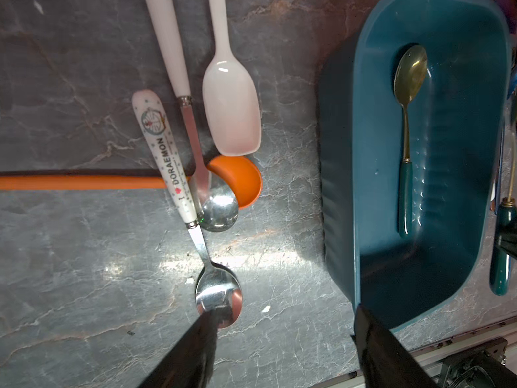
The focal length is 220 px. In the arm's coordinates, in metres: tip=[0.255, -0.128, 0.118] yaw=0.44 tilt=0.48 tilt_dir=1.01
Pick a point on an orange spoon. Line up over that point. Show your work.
Orange spoon: at (244, 180)
Where the gripper would land: (238, 232)
Offset right in the image ≈ 0.004 m
Offset up in the image ≈ 0.043 m
Image right, in the arm's axes = (cos(yaw), sin(yaw)) = (cos(0.44), sin(0.44)) = (0.905, 0.426)
Image up, in the arm's axes = (-sin(yaw), cos(yaw)) = (-0.426, 0.905)
Move = offset right × image right + offset up × image up = 0.004 × (0.905, 0.426) + 0.043 × (-0.426, 0.905) = (-0.015, 0.041) m
Target = tip + move = (0.255, -0.128) + (-0.015, 0.041) = (0.240, -0.087) m
Distance to move = √((-0.015)² + 0.041²) = 0.044 m
Lined up to begin with (within 0.02 m)? 0.044 ≥ 0.02, so no
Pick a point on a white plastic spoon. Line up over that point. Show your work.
White plastic spoon: at (229, 109)
Where the gripper would land: (238, 232)
Offset right in the image ≈ -0.003 m
Offset up in the image ≈ 0.091 m
Image right, in the arm's axes = (cos(yaw), sin(yaw)) = (cos(0.44), sin(0.44)) = (0.905, 0.426)
Image up, in the arm's axes = (-sin(yaw), cos(yaw)) = (-0.426, 0.905)
Move = offset right × image right + offset up × image up = -0.003 × (0.905, 0.426) + 0.091 × (-0.426, 0.905) = (-0.041, 0.081) m
Target = tip + move = (0.255, -0.128) + (-0.041, 0.081) = (0.214, -0.047) m
Distance to move = √((-0.041)² + 0.081²) = 0.091 m
Lined up to begin with (within 0.02 m)? 0.091 ≥ 0.02, so no
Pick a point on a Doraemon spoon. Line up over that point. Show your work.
Doraemon spoon: at (170, 163)
Where the gripper would land: (238, 232)
Offset right in the image ≈ -0.043 m
Offset up in the image ≈ 0.058 m
Image right, in the arm's axes = (cos(yaw), sin(yaw)) = (cos(0.44), sin(0.44)) = (0.905, 0.426)
Image up, in the arm's axes = (-sin(yaw), cos(yaw)) = (-0.426, 0.905)
Move = offset right × image right + offset up × image up = -0.043 × (0.905, 0.426) + 0.058 × (-0.426, 0.905) = (-0.064, 0.034) m
Target = tip + move = (0.255, -0.128) + (-0.064, 0.034) = (0.191, -0.094) m
Distance to move = √((-0.064)² + 0.034²) = 0.072 m
Lined up to begin with (within 0.02 m)? 0.072 ≥ 0.02, so no
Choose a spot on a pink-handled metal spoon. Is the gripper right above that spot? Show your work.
Pink-handled metal spoon: at (192, 136)
Where the gripper would land: (238, 232)
Offset right in the image ≈ -0.029 m
Offset up in the image ≈ 0.074 m
Image right, in the arm's axes = (cos(yaw), sin(yaw)) = (cos(0.44), sin(0.44)) = (0.905, 0.426)
Image up, in the arm's axes = (-sin(yaw), cos(yaw)) = (-0.426, 0.905)
Move = offset right × image right + offset up × image up = -0.029 × (0.905, 0.426) + 0.074 × (-0.426, 0.905) = (-0.058, 0.055) m
Target = tip + move = (0.255, -0.128) + (-0.058, 0.055) = (0.197, -0.073) m
Distance to move = √((-0.058)² + 0.055²) = 0.080 m
Lined up (within 0.02 m)? 0.080 ≥ 0.02, so no
